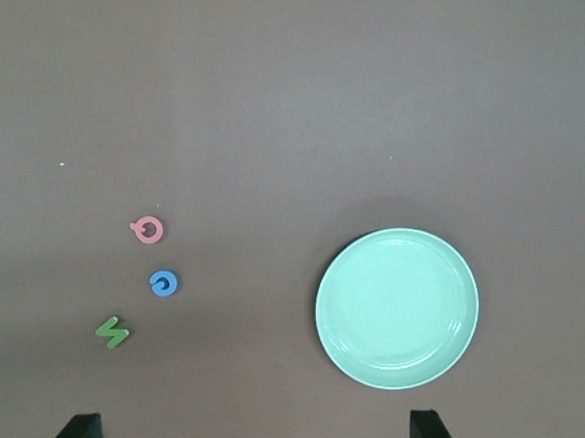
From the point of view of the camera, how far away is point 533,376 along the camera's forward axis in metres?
0.662

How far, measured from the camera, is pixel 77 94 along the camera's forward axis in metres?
0.598

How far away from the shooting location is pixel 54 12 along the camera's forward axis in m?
0.589

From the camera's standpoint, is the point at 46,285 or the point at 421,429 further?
the point at 46,285

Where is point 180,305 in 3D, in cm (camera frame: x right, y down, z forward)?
(-13.5, 10.5, 62.7)

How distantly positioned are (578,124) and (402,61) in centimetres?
23.2

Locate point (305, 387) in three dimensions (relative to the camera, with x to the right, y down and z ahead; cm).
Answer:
(1.7, 21.1, 64.6)

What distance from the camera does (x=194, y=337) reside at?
632 mm

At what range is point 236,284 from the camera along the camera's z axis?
62.9cm

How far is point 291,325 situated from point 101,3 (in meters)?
0.435

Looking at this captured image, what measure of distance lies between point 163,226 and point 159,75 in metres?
0.174

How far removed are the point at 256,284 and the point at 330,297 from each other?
0.091m

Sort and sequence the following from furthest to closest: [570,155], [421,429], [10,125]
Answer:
[570,155] > [10,125] > [421,429]

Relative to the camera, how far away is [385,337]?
642 mm

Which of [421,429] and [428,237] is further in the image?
[428,237]

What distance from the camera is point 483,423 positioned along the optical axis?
0.664m

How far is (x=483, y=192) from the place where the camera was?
0.636 meters

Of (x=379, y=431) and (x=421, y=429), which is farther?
(x=379, y=431)

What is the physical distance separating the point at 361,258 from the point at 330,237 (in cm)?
4.6

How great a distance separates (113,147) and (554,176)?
53.3 cm

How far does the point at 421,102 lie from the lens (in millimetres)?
622

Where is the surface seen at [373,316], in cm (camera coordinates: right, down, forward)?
(9.9, 12.0, 64.0)

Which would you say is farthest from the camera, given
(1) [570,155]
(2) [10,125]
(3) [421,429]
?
(1) [570,155]
